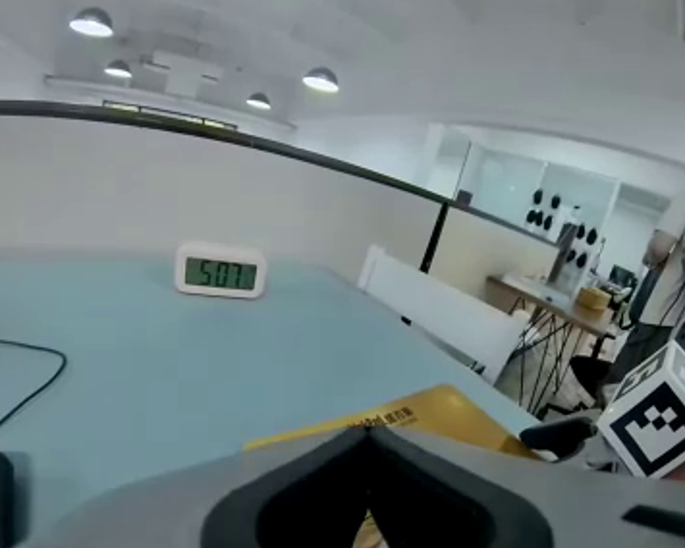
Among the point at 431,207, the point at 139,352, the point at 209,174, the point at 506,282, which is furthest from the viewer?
the point at 506,282

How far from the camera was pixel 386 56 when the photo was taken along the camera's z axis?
13.933 ft

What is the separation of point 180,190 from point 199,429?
1.509 ft

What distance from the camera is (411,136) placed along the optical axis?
414.5 cm

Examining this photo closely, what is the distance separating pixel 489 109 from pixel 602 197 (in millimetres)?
2323

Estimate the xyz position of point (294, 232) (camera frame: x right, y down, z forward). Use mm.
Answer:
(-117, -101, 697)

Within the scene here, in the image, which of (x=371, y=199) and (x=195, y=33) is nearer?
(x=371, y=199)

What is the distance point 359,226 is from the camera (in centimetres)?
80.7

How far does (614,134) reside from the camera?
2012 millimetres

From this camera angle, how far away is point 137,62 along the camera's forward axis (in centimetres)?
440.2

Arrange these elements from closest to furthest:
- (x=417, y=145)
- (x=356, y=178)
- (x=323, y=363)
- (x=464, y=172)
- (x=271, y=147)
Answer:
(x=323, y=363) → (x=271, y=147) → (x=356, y=178) → (x=417, y=145) → (x=464, y=172)

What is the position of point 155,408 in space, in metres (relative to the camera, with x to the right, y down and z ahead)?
(-0.171, 0.120, 0.224)

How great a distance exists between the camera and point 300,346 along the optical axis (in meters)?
0.384

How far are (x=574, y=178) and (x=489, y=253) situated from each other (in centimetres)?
407.4

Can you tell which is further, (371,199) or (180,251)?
(371,199)

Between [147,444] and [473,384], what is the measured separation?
40.7cm

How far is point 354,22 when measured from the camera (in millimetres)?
3680

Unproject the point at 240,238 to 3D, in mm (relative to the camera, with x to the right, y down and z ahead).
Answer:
(-226, -79, 624)

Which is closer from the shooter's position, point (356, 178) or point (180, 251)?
point (180, 251)

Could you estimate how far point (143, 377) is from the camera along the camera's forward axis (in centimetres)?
25.2

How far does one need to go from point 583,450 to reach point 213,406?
1.099 ft

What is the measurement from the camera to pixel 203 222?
566 millimetres

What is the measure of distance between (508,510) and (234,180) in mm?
634
